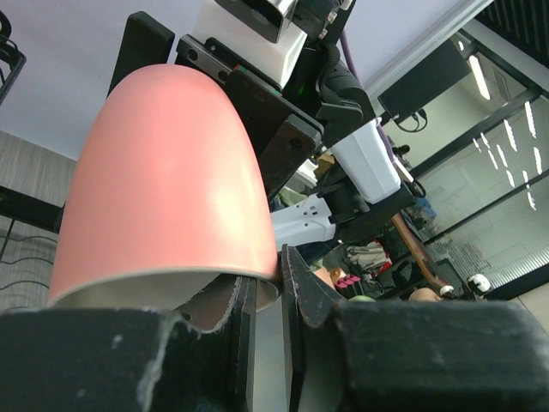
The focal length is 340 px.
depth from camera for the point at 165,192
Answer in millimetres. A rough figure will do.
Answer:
about 107 mm
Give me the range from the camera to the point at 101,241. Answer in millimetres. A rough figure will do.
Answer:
about 98 mm
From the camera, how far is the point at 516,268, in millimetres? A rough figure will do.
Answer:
about 3364 mm
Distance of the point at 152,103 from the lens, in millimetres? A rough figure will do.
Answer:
about 129 mm
